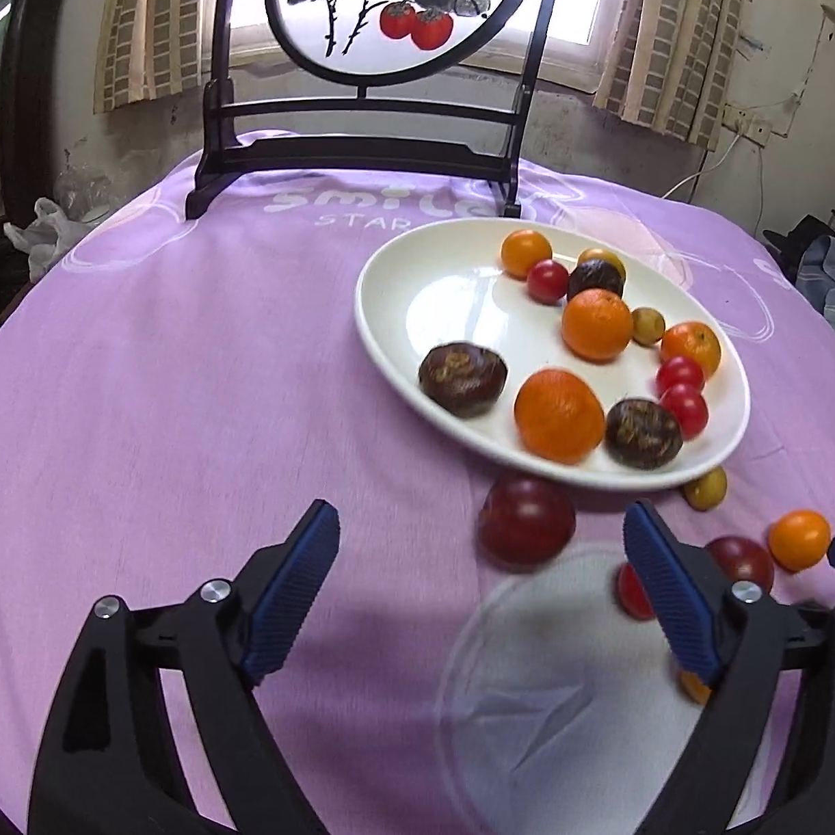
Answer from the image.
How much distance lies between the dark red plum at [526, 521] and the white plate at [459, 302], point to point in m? about 0.171 m
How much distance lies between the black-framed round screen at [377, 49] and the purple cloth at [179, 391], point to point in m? about 0.368 m
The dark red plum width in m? about 0.037 m
